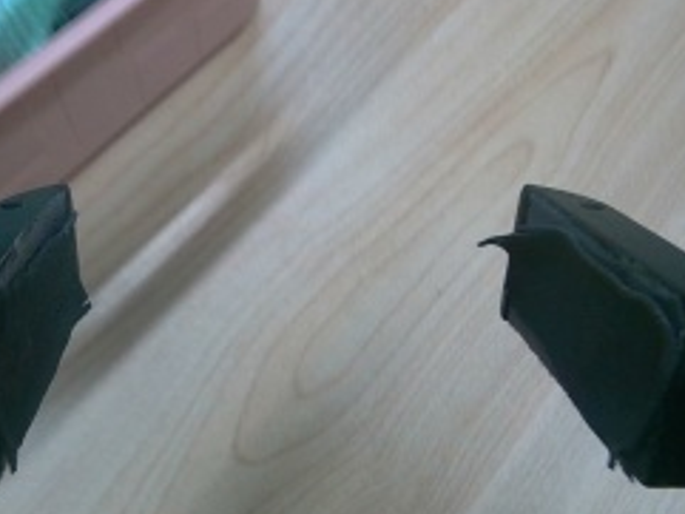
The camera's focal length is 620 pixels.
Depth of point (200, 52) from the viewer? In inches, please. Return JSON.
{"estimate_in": 7.4}

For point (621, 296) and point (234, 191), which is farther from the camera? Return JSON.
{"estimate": "point (234, 191)"}

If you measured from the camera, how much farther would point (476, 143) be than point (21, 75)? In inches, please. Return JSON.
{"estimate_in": 2.7}

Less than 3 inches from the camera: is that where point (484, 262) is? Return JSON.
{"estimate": false}

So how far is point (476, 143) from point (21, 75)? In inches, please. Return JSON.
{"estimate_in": 5.2}

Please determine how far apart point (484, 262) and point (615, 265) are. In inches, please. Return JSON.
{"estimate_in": 3.7}

